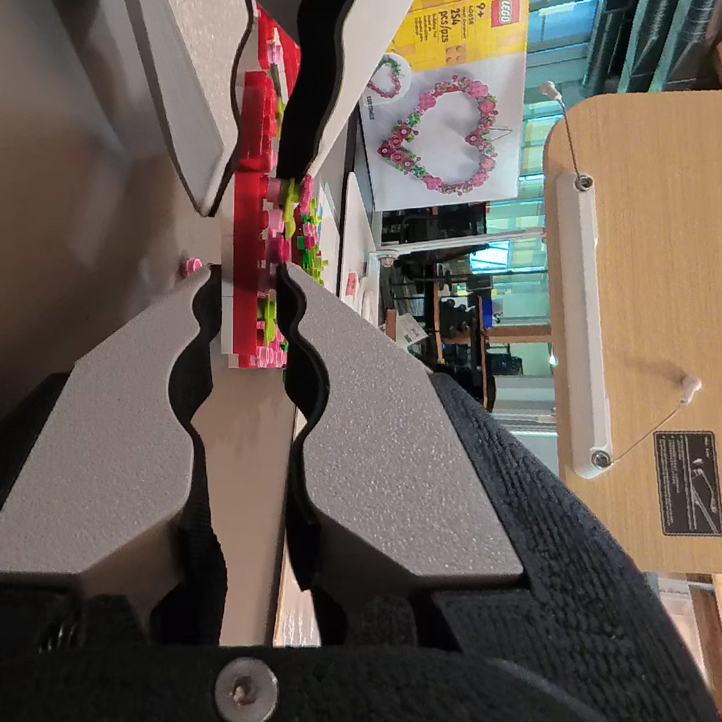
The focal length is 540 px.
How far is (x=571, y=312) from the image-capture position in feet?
1.364

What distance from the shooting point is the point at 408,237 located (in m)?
4.568

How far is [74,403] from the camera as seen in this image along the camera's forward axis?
0.270ft

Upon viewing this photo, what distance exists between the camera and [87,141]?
118 millimetres

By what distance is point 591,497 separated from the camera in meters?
0.424

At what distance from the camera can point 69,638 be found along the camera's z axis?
0.059 m

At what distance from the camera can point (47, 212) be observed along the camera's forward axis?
10.5cm

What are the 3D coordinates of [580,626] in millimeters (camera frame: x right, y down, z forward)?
(22, 28, 68)

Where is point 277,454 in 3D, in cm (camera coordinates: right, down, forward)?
(-4.4, 4.3, 26.1)

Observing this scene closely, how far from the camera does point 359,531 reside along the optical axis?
72 mm

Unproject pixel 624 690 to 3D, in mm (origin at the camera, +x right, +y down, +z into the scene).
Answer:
(25, 32, 63)

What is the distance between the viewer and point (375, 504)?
7.6cm
